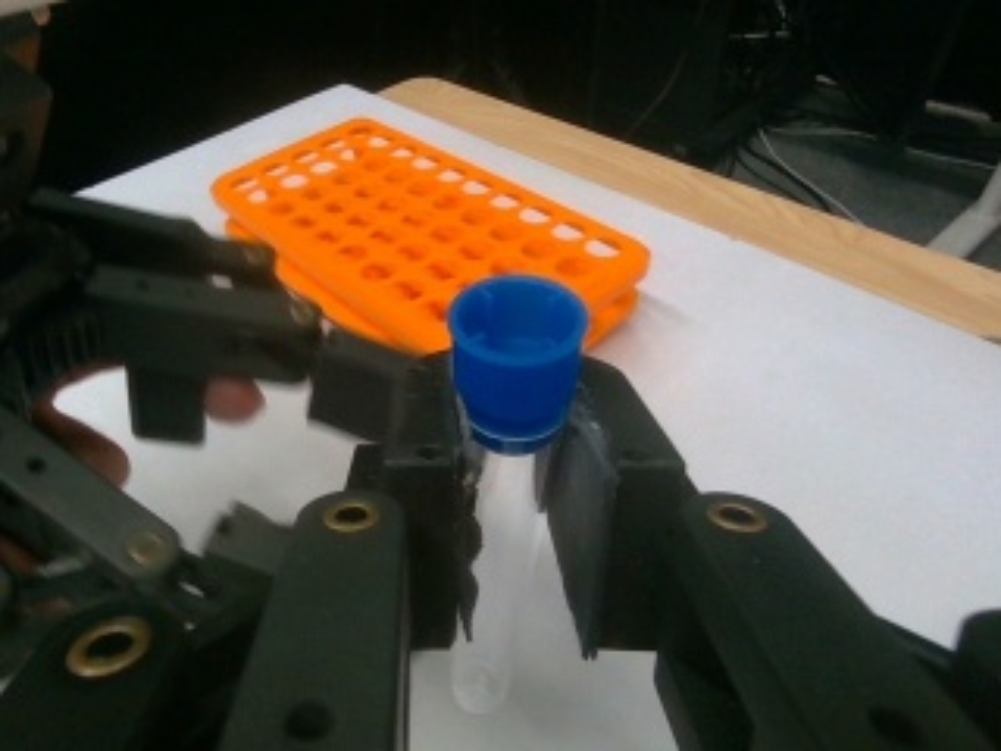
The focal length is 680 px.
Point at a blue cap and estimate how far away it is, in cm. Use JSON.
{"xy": [517, 320], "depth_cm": 7.9}
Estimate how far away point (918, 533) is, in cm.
26.4
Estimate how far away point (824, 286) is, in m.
0.375
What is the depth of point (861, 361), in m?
0.332
